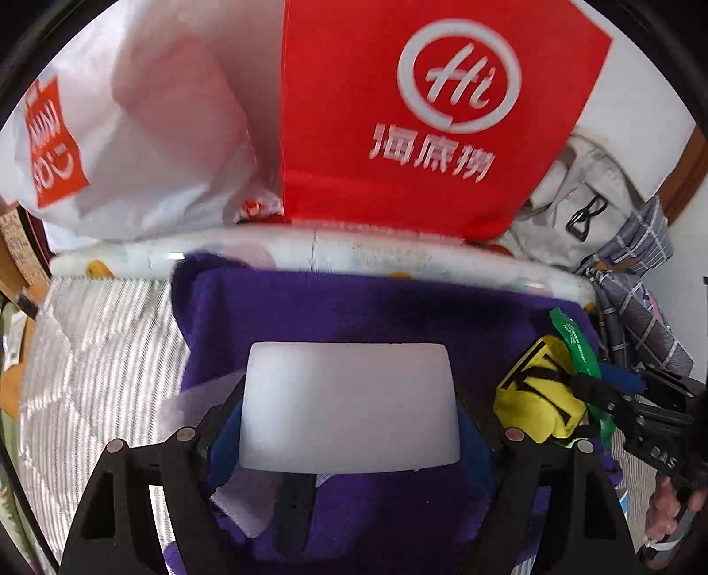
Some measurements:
Quick check: how far is pixel (179,231) from pixel (244,419) in mm? -> Looks like 157 mm.
distance camera pixel (327,296)
(in mm) -> Somewhere near 170 mm.
Distance of pixel (180,395) from the lens in mm? -> 114 mm or so.
